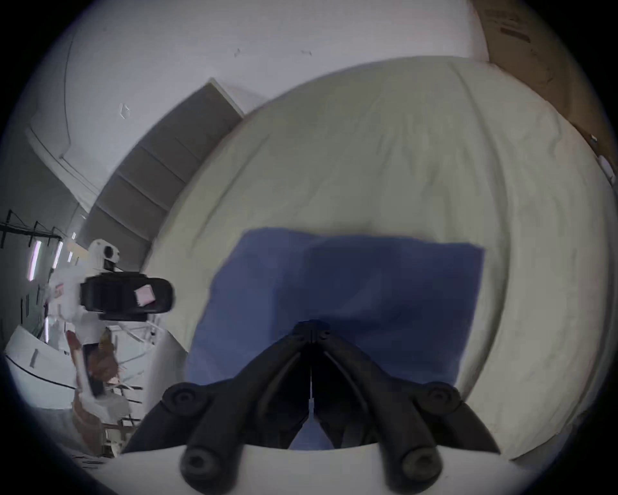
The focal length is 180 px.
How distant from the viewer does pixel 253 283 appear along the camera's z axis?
188mm

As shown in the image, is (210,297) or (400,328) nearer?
(400,328)

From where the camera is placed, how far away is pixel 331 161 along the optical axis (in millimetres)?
232

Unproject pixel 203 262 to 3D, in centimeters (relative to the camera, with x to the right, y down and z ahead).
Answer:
(-17.5, 2.4, 27.1)

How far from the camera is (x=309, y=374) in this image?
81 millimetres

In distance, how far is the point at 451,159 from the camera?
0.147 meters

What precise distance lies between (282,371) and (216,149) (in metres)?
0.958

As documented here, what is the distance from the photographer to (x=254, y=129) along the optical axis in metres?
0.527

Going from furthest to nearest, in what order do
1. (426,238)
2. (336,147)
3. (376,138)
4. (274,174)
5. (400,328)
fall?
(274,174) → (336,147) → (376,138) → (426,238) → (400,328)

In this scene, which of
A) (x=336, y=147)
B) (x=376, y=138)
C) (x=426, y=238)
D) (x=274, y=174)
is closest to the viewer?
(x=426, y=238)

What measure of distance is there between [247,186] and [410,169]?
0.270m

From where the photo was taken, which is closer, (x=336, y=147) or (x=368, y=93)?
(x=336, y=147)

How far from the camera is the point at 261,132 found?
1.509 feet

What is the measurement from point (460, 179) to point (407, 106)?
193 millimetres

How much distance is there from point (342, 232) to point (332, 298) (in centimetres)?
6.5

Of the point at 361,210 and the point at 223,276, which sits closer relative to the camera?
the point at 361,210

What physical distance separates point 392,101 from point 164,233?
773mm

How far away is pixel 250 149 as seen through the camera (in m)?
0.427

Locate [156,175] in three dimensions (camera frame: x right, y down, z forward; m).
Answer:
(-0.678, -0.323, 0.586)

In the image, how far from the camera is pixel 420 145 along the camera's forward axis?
0.572 feet

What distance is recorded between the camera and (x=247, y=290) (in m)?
0.189

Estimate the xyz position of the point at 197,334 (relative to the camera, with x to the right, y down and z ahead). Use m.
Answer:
(-0.150, 0.116, 0.199)

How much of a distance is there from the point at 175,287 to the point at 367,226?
0.353m
